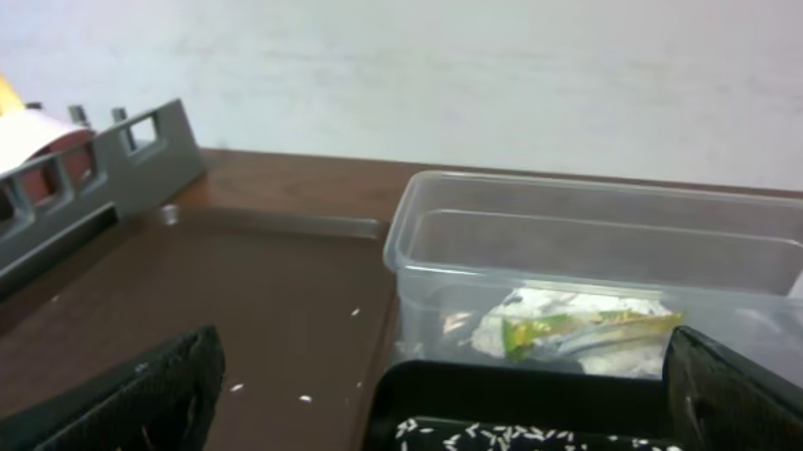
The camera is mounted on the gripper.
<question>Tell me whether the brown tray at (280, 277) sits left of the fingers. Return a boolean.</question>
<answer>True</answer>
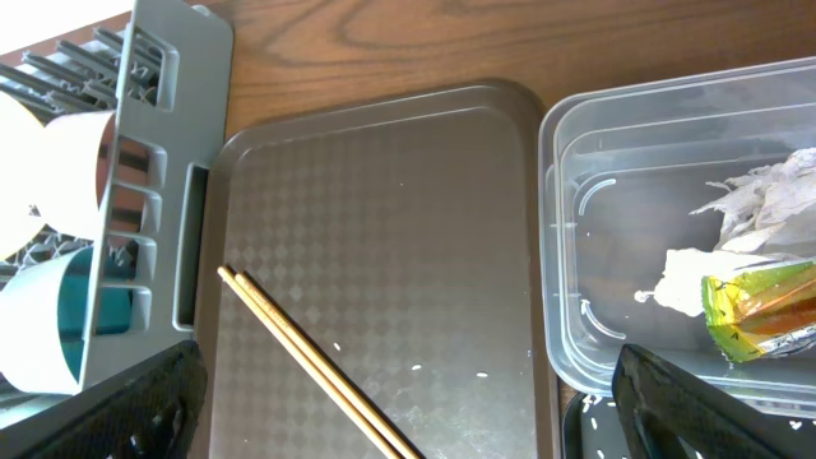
<question>Tell me whether the brown tray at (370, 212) sits left of the fingers. Return a boolean.</question>
<answer>True</answer>
